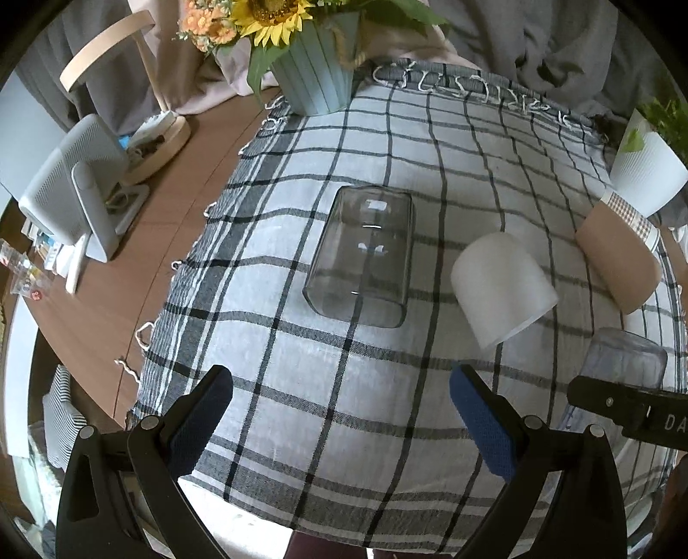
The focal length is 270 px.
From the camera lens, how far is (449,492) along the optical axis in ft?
0.461

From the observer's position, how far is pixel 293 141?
0.304 meters

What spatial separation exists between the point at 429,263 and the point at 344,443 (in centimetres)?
15.8

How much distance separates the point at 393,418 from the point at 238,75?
0.639 meters

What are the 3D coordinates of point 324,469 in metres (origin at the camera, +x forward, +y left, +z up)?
(0.160, 0.012, -0.128)

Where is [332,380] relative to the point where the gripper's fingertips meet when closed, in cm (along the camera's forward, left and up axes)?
(5.6, 0.6, -3.0)

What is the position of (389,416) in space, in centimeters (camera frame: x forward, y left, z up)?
(17.1, -3.5, -8.8)

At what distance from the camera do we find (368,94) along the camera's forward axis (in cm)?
34.3

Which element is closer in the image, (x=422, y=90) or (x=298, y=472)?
(x=298, y=472)

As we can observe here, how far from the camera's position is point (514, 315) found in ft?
0.427

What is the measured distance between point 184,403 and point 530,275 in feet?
0.619

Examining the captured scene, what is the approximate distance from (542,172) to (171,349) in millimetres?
480

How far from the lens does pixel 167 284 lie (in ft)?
0.805

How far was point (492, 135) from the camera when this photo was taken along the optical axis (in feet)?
0.916

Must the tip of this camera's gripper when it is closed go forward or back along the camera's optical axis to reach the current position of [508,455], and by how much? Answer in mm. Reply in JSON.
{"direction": "back", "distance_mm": 75}

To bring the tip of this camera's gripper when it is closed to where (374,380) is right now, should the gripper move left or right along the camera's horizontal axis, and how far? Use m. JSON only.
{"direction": "right", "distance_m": 0.024}

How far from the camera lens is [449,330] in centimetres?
19.0

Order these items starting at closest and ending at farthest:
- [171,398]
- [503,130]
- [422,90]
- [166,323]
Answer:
[171,398] → [166,323] → [503,130] → [422,90]

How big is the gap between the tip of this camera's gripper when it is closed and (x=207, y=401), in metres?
0.069

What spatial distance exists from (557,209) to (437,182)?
157 mm

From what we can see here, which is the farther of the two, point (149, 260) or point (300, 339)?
point (149, 260)

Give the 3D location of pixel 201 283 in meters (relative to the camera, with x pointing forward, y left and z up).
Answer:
(0.232, 0.135, 0.009)

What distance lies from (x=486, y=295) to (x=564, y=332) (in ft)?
0.388

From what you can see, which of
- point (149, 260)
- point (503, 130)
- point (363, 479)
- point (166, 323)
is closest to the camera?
point (363, 479)

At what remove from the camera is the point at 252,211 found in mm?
258

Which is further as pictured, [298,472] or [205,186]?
[205,186]

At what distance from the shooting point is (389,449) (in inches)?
6.35
